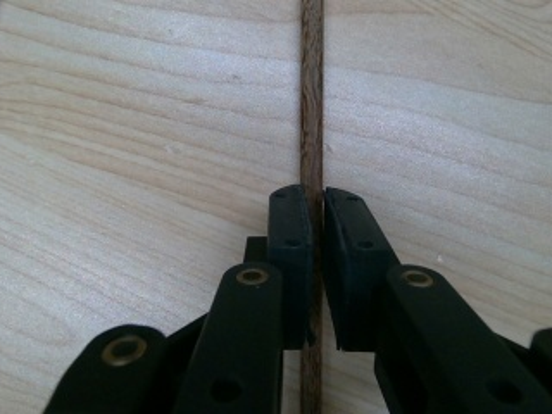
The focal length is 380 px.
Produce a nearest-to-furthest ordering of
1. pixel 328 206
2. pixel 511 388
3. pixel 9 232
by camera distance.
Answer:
1. pixel 511 388
2. pixel 328 206
3. pixel 9 232

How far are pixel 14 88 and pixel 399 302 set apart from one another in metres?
0.12

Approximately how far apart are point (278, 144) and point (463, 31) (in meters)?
0.07

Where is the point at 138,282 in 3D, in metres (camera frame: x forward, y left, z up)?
(0.110, 0.040, -0.022)

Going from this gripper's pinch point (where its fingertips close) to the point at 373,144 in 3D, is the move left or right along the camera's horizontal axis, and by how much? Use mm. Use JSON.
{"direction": "right", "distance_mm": 19}

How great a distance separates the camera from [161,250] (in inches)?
4.36

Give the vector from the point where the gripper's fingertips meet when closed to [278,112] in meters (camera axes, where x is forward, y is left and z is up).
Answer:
(0.003, 0.010, 0.035)

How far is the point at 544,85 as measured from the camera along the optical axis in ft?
0.39

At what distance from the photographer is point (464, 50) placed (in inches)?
4.65

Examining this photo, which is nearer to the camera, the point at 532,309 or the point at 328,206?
the point at 328,206

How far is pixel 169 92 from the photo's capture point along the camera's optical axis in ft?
0.38

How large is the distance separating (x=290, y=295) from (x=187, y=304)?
4.5 centimetres

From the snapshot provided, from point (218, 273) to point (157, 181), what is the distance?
0.03m

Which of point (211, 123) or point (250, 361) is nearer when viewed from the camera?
point (250, 361)

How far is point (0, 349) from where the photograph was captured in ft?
0.35

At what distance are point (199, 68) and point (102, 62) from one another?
0.03m

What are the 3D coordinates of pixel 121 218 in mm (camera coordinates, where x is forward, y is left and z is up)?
(111, 46, -3)

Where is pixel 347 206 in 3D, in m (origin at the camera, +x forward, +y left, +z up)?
(0.087, -0.017, 0.000)

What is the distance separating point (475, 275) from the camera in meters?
0.11

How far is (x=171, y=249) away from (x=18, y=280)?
45 mm

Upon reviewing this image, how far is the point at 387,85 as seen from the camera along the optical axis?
117 mm

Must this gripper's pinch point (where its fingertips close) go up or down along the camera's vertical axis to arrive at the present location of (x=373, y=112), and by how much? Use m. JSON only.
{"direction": "up", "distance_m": 0.036}

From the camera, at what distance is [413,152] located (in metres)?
0.12

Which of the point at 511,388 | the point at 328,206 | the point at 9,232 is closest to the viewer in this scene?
the point at 511,388

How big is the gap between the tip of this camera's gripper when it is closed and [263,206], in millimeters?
16

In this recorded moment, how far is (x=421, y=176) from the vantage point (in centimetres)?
11.4

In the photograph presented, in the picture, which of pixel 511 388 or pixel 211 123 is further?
pixel 211 123
